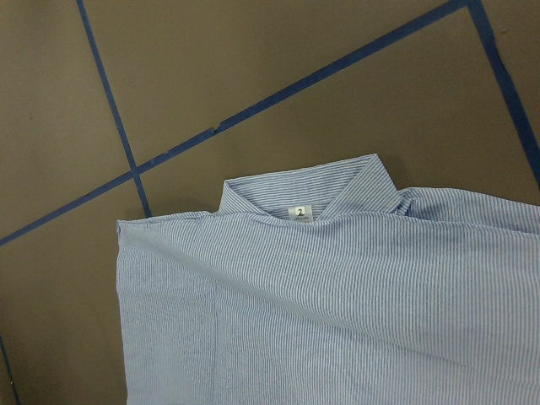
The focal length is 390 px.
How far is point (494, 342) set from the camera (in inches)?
11.67

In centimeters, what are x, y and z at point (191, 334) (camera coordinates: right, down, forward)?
(-8.9, 14.9, 43.7)

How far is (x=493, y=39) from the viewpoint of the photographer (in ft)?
0.995

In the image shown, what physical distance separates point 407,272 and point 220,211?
194 millimetres

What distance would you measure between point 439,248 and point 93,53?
46.5 cm

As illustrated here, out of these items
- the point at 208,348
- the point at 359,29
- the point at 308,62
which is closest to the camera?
the point at 359,29

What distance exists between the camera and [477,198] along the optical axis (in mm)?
307

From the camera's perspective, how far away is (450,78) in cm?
31.9

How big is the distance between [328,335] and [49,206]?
1.425 ft

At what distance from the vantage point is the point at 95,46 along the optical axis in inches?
19.49

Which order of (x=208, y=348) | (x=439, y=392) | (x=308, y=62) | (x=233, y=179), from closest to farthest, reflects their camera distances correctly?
1. (x=439, y=392)
2. (x=308, y=62)
3. (x=233, y=179)
4. (x=208, y=348)

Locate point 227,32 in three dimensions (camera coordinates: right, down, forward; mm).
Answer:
(-46, -177, 408)

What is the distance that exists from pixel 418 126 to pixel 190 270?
0.903 ft

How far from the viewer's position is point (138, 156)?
0.475 m

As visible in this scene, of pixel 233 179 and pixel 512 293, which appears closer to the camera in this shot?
pixel 512 293

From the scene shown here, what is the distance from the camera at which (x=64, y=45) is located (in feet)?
1.709

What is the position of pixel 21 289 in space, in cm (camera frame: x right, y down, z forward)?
(-38.7, 13.7, 60.3)

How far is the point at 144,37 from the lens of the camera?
18.04 inches

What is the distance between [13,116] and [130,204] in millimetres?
265

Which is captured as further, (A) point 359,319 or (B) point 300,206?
(B) point 300,206

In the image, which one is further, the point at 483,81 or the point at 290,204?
the point at 290,204

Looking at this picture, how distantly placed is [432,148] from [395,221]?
0.225ft

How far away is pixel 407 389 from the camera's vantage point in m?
0.334
